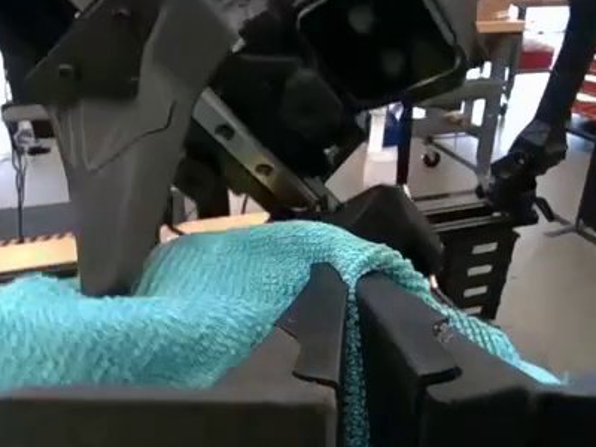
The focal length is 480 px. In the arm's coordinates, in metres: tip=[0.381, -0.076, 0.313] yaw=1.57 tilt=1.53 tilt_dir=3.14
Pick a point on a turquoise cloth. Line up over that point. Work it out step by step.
Turquoise cloth: at (176, 330)
Going straight down, the gripper lands at: (346, 294)
Gap right in the picture ≈ -0.033 m
Gap up in the picture ≈ -0.020 m
Picture right, in the arm's axes = (cos(yaw), sin(yaw)) = (cos(1.57), sin(1.57)) = (0.001, 1.000)
Picture up, in the arm's axes = (-sin(yaw), cos(yaw)) = (-1.000, 0.001)
Move = gap right · picture right + gap up · picture up = -0.033 · (0.001, 1.000) + (-0.020) · (-1.000, 0.001) = (0.020, -0.033) m
Goal = tip + move = (0.381, -0.076) + (0.020, -0.033) = (0.401, -0.109) m
Length of the move = √(0.020² + (-0.033)²) = 0.039 m
Already lined up (within 0.02 m)? 0.039 ≥ 0.02, so no
